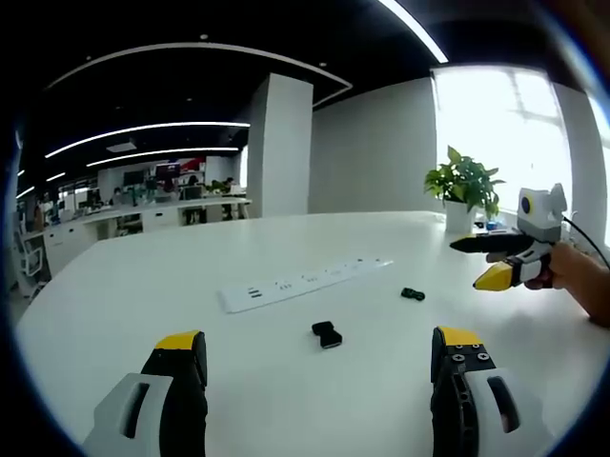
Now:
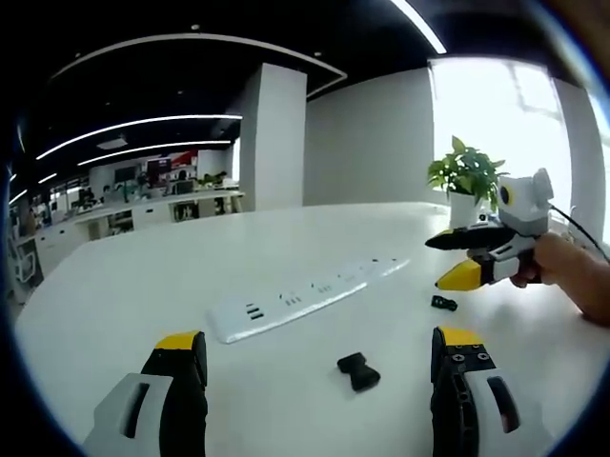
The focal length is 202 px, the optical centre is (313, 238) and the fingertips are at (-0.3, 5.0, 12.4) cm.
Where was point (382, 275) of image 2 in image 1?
[365, 271]
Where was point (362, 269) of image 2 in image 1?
[347, 267]
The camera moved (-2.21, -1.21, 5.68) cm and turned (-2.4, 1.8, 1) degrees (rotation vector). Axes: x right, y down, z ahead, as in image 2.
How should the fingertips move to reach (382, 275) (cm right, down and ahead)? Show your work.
Same point in image 1: (365, 271)
Lens distortion: too large to triangulate
Depth ≈ 26.3 cm
Right of the camera ≈ 9.4 cm
Down from the camera ≈ 5.1 cm
From the fingertips = (right, down, depth) - fingertips = (9.4, 5.1, 26.3) - (-0.3, 5.0, 12.4) = (9.7, 0.1, 13.9) cm
Between the fingers? no
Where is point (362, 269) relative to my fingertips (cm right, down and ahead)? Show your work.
Same point in image 1: (347, 267)
Lens distortion: small
Corrected for the turn = (347, 267) rotated by (2.4, -1.8, -1) degrees = (341, 258)
Shift in x = 341 - 362 = -21 px
Pixels from centre = 341 - 313 = 28 px
Depth = (focal length × move right - pixels from centre × move ahead) / shift = (202 × (-2.21) - 28 × 5.68) / (-21) = (-446.42 - 159.04) / (-21) = -605.46 / (-21) = 28.8 cm
Right of the camera ≈ 7.1 cm
Down from the camera ≈ 4.6 cm
From the fingertips = (right, down, depth) - fingertips = (7.1, 4.6, 28.8) - (-0.3, 5.0, 12.4) = (7.4, -0.4, 16.4) cm
Between the fingers? no
